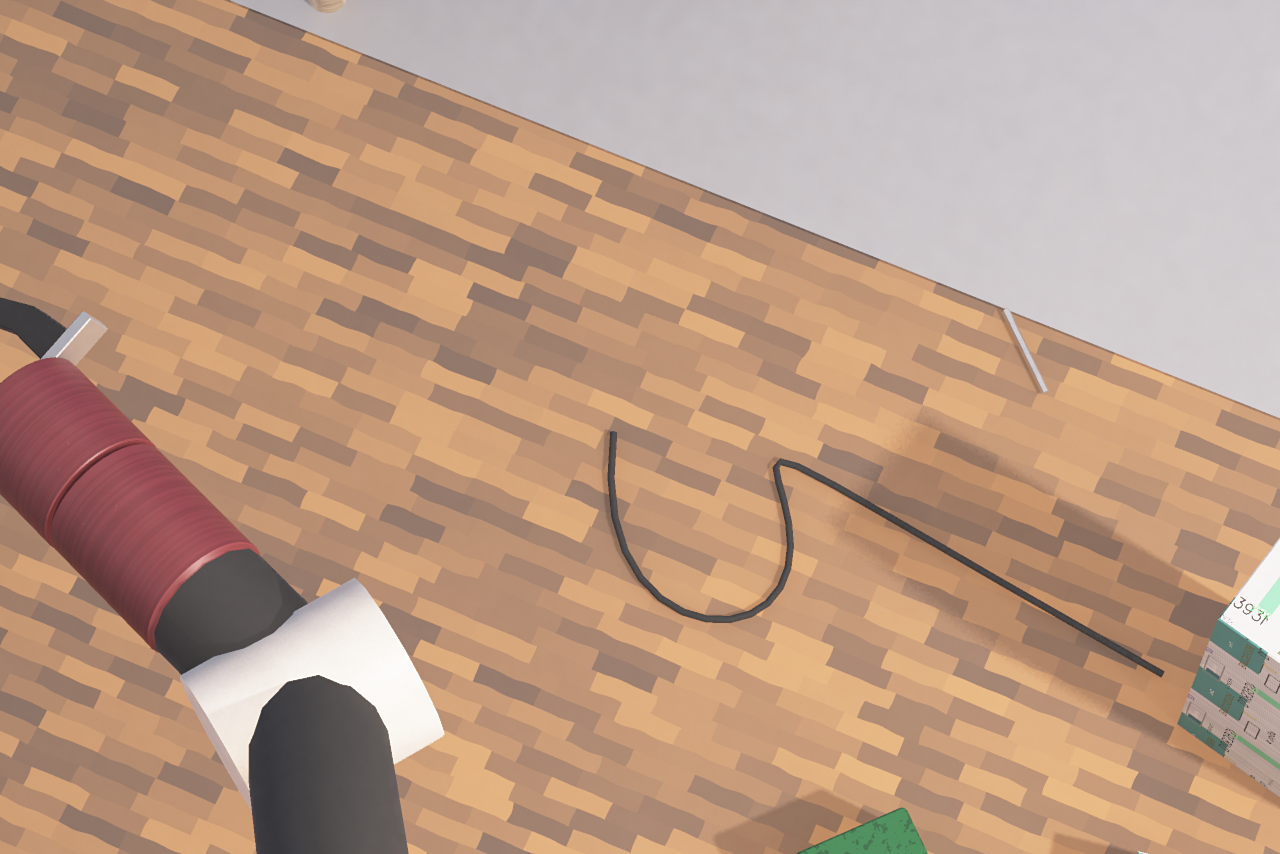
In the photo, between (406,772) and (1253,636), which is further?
(406,772)

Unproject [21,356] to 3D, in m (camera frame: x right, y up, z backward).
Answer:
(-0.315, 0.036, -2.200)

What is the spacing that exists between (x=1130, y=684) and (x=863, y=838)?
166 millimetres

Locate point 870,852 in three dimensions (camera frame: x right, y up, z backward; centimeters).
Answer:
(11.0, -20.3, -206.8)

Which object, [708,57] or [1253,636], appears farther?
[708,57]

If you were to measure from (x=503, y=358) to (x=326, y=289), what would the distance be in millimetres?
99

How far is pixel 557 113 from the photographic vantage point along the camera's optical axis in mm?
3096

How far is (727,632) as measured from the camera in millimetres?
2147

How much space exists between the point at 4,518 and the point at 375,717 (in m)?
0.429

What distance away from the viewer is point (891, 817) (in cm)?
207.4

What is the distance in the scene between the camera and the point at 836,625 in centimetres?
214.8

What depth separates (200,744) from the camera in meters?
2.128

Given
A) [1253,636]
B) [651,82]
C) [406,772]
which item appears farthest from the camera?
[651,82]

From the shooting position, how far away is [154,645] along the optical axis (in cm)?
186.9

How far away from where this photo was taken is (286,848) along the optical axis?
170.7cm

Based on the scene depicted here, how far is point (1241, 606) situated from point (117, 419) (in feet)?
1.692

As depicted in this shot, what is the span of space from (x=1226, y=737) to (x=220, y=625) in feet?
1.751

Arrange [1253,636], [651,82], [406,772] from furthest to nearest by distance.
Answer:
1. [651,82]
2. [406,772]
3. [1253,636]

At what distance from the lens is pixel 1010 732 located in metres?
2.128

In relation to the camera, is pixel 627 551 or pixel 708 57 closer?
pixel 627 551

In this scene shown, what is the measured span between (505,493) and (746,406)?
0.130m

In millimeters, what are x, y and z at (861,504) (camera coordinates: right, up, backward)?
(111, -39, -2167)

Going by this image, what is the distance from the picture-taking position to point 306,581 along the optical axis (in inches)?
84.94
